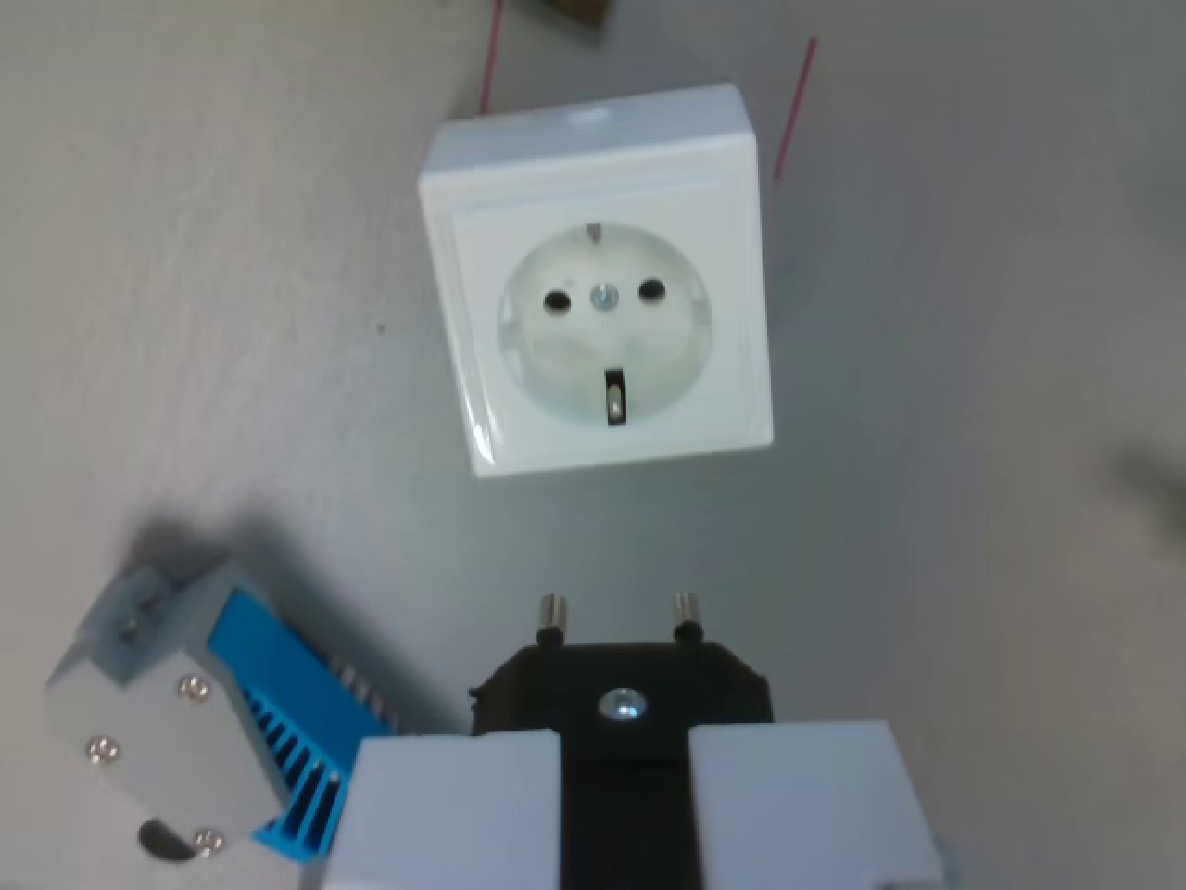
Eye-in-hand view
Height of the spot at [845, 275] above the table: 0mm.
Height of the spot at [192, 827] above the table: 39mm.
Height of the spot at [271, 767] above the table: 37mm.
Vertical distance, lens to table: 242mm.
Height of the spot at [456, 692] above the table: 0mm.
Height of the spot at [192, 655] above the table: 39mm.
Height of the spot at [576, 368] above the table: 42mm.
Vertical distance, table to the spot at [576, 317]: 37mm.
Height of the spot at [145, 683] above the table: 40mm.
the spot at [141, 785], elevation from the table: 40mm.
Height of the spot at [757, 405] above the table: 48mm.
